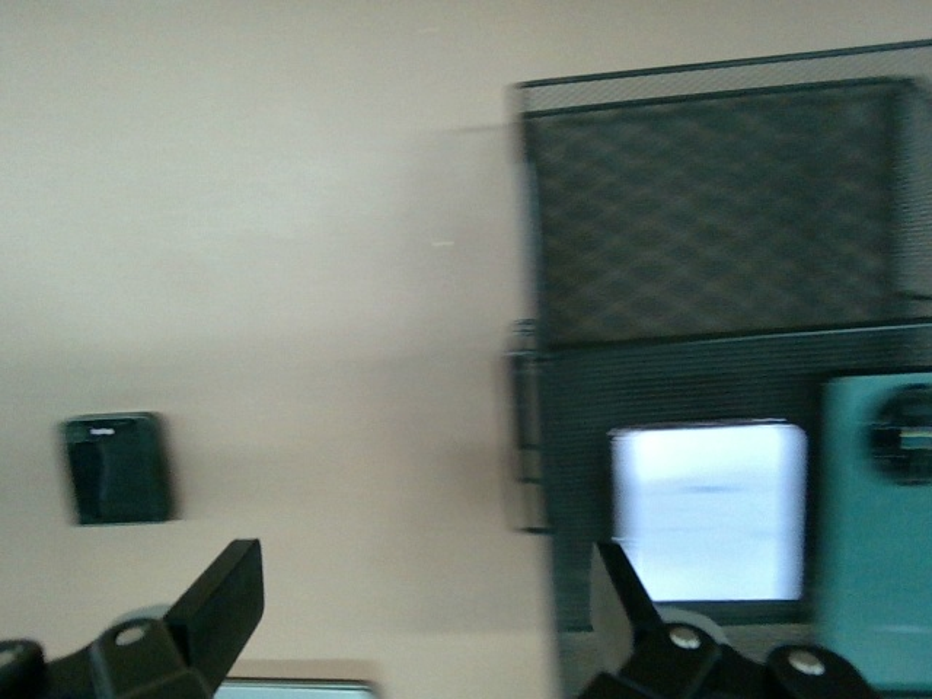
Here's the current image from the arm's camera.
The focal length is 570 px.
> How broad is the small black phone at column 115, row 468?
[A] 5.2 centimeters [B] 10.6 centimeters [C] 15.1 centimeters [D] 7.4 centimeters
[D] 7.4 centimeters
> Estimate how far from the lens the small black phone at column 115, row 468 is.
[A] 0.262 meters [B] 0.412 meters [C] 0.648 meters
[B] 0.412 meters
